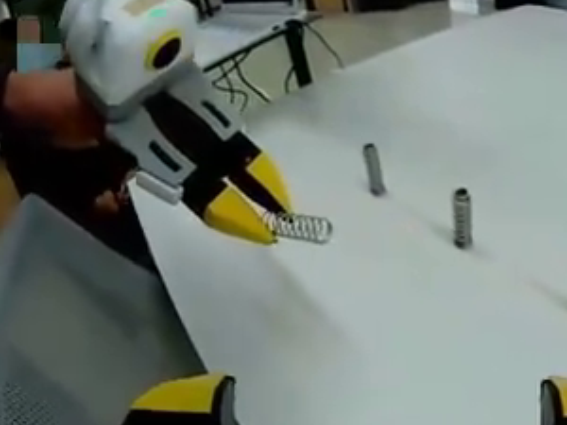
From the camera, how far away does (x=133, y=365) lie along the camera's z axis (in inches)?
12.28

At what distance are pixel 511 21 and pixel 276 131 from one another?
71.0 cm

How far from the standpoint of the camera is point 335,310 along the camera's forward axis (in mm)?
315

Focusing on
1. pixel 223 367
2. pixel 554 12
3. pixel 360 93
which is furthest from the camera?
pixel 554 12

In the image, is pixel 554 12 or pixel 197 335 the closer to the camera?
pixel 197 335

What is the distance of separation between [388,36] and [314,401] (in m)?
3.888

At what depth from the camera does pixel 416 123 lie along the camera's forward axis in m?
0.510

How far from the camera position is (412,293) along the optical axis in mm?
302

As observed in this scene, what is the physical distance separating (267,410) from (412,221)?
218 mm

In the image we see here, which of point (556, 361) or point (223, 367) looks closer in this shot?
point (556, 361)

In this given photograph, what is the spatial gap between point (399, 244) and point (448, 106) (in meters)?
0.285

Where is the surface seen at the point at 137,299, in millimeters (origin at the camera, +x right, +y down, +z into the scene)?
(-151, 85, 381)

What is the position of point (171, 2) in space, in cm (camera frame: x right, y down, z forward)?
(-7.0, -11.7, 20.1)

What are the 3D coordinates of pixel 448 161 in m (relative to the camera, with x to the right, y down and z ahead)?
(0.186, -0.059, 0.424)

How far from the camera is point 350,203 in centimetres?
41.9

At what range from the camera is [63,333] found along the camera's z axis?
0.278 metres

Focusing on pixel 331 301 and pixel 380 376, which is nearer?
pixel 380 376

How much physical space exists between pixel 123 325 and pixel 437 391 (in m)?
0.272

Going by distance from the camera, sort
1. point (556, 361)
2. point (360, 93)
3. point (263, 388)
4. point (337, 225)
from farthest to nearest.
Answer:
point (360, 93), point (337, 225), point (263, 388), point (556, 361)

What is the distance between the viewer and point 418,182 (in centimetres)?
41.0

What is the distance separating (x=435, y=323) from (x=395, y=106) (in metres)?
0.389

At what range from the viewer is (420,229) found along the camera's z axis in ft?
1.162

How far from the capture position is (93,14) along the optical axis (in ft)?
0.599
